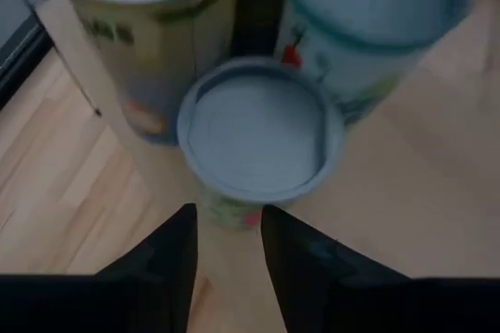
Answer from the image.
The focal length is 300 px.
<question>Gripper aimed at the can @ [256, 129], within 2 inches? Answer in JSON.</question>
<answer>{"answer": true}</answer>
